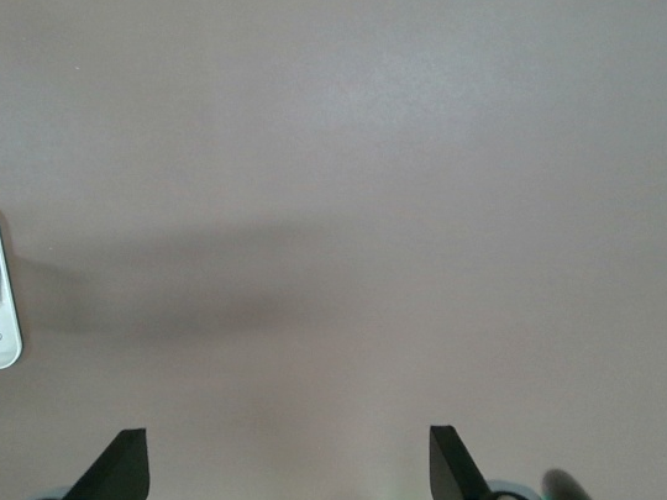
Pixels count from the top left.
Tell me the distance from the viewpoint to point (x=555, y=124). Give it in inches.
22.5 in
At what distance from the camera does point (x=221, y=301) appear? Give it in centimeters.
60.7 cm
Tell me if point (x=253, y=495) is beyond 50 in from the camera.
No
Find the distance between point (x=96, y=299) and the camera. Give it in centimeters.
60.3 cm
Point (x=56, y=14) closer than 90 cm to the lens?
Yes
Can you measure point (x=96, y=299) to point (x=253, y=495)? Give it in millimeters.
349 mm
